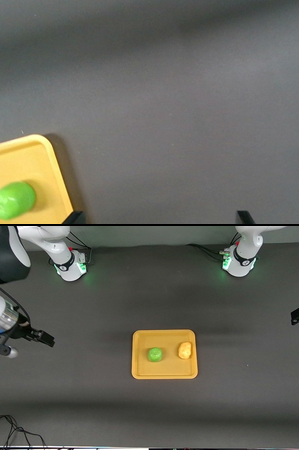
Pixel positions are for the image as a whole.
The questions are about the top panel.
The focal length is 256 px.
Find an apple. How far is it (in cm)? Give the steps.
Pixel: (12, 199)
Edge pixels: (5, 186), (19, 215)
Size in pixels = sqrt((19 - 5)^2 + (215 - 186)^2) = 32 px
Physical size: about 6.7 cm
Depth = focal length * physical size / size in pixels = 256 * 6.7 / 32 = 53.6 cm
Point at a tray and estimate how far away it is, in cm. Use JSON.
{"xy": [19, 159], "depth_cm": 56.5}
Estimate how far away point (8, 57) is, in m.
0.54
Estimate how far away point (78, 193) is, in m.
0.57
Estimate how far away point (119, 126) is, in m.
0.54
